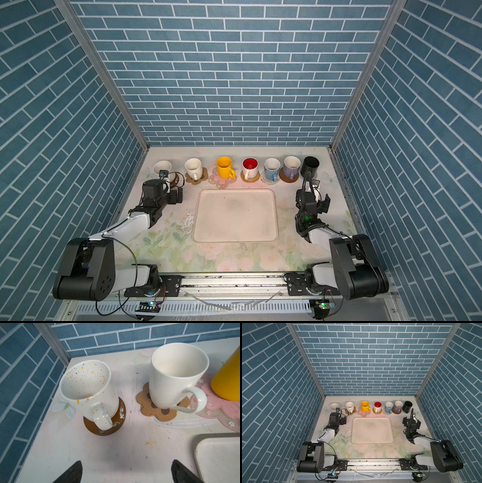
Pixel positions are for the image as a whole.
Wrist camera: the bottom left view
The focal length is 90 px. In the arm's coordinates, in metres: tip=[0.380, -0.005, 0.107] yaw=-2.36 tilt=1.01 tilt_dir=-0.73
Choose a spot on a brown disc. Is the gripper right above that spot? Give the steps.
Brown disc: at (119, 418)
Spot straight below the gripper: (132, 463)
Error right in the image ≈ -0.027 m
Error up in the image ≈ 0.086 m
Image right, in the arm's axes = (cos(yaw), sin(yaw)) = (cos(-2.36), sin(-2.36)) = (-0.710, -0.704)
Image up, in the arm's axes = (-sin(yaw), cos(yaw)) = (0.704, -0.710)
Move = error right · image right + error up · image up = -0.027 · (-0.710, -0.704) + 0.086 · (0.704, -0.710) = (0.080, -0.042) m
New position = tip + move = (0.380, -0.005) + (0.080, -0.042) = (0.460, -0.047) m
Length of the move = √(0.080² + (-0.042)²) = 0.090 m
Lined up (within 0.02 m)? 0.090 ≥ 0.02, so no
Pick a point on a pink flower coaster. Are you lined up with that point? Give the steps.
Pink flower coaster: at (227, 412)
Spot straight below the gripper: (132, 463)
Error right in the image ≈ 0.217 m
Error up in the image ≈ 0.091 m
Image right, in the arm's axes = (cos(yaw), sin(yaw)) = (cos(-2.36), sin(-2.36)) = (-0.710, -0.704)
Image up, in the arm's axes = (-sin(yaw), cos(yaw)) = (0.704, -0.710)
Move = error right · image right + error up · image up = 0.217 · (-0.710, -0.704) + 0.091 · (0.704, -0.710) = (-0.090, -0.217) m
New position = tip + move = (0.380, -0.005) + (-0.090, -0.217) = (0.290, -0.222) m
Length of the move = √((-0.090)² + (-0.217)²) = 0.235 m
Lined up (within 0.02 m)? 0.235 ≥ 0.02, so no
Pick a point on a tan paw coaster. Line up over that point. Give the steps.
Tan paw coaster: at (154, 410)
Spot straight below the gripper: (132, 463)
Error right in the image ≈ 0.058 m
Error up in the image ≈ 0.105 m
Image right, in the arm's axes = (cos(yaw), sin(yaw)) = (cos(-2.36), sin(-2.36)) = (-0.710, -0.704)
Image up, in the arm's axes = (-sin(yaw), cos(yaw)) = (0.704, -0.710)
Move = error right · image right + error up · image up = 0.058 · (-0.710, -0.704) + 0.105 · (0.704, -0.710) = (0.033, -0.115) m
New position = tip + move = (0.380, -0.005) + (0.033, -0.115) = (0.413, -0.120) m
Length of the move = √(0.033² + (-0.115)²) = 0.120 m
Lined up already (within 0.02 m)? 0.120 ≥ 0.02, so no
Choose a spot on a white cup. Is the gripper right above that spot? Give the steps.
White cup: at (175, 379)
Spot straight below the gripper: (132, 463)
Error right in the image ≈ 0.070 m
Error up in the image ≈ 0.093 m
Image right, in the arm's axes = (cos(yaw), sin(yaw)) = (cos(-2.36), sin(-2.36)) = (-0.710, -0.704)
Image up, in the arm's axes = (-sin(yaw), cos(yaw)) = (0.704, -0.710)
Move = error right · image right + error up · image up = 0.070 · (-0.710, -0.704) + 0.093 · (0.704, -0.710) = (0.016, -0.115) m
New position = tip + move = (0.380, -0.005) + (0.016, -0.115) = (0.396, -0.120) m
Length of the move = √(0.016² + (-0.115)²) = 0.116 m
Lined up (within 0.02 m)? 0.116 ≥ 0.02, so no
